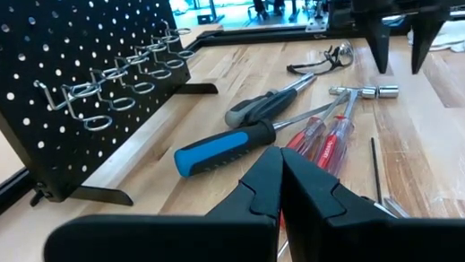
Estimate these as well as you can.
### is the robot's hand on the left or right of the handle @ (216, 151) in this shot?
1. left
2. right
2

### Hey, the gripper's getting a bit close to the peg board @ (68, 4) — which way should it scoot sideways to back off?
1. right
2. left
1

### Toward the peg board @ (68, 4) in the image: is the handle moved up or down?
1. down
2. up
2

